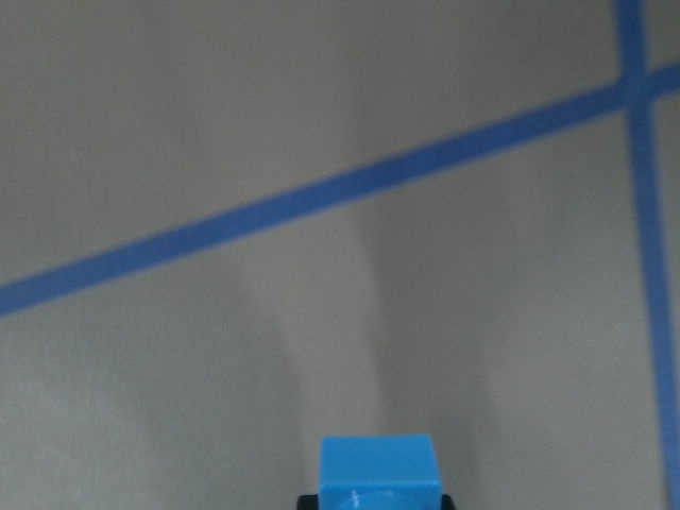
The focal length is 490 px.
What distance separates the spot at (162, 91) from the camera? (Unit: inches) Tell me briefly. The depth of the spot at (162, 91) is 6.9 inches.
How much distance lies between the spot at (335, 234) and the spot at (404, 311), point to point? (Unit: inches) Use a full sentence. The spot at (335, 234) and the spot at (404, 311) sit about 1.6 inches from each other.
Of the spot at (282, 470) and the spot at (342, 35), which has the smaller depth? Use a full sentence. Looking at the spot at (282, 470) and the spot at (342, 35), the camera sits closer to the spot at (342, 35).
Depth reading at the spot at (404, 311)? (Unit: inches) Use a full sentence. The camera is separated from the spot at (404, 311) by 7.7 inches.
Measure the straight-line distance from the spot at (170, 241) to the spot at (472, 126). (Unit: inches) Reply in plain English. Straight-line distance, the spot at (170, 241) to the spot at (472, 126): 4.7 inches.
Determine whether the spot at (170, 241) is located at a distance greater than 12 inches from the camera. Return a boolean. false
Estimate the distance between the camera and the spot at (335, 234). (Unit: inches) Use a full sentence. From the viewpoint of this photo, the spot at (335, 234) is 7.4 inches away.
